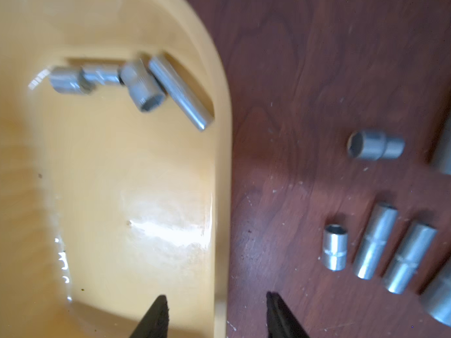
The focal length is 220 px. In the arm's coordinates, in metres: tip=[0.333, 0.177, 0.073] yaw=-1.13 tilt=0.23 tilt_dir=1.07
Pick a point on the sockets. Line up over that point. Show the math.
Sockets: pixel (149, 90)
Where the gripper would land: (224, 300)
Offset right in the picture ≈ -0.050 m
Offset up in the picture ≈ 0.088 m
Picture right, in the arm's axes = (cos(yaw), sin(yaw)) = (cos(-1.13), sin(-1.13)) = (0.427, -0.904)
Picture up, in the arm's axes = (-sin(yaw), cos(yaw)) = (0.904, 0.427)
Move = offset right × picture right + offset up × picture up = -0.050 × (0.427, -0.904) + 0.088 × (0.904, 0.427) = (0.058, 0.083) m
New position = tip + move = (0.333, 0.177) + (0.058, 0.083) = (0.391, 0.260) m
Length of the move = √(0.058² + 0.083²) = 0.101 m
Already lined up (within 0.02 m)? 0.101 ≥ 0.02, so no
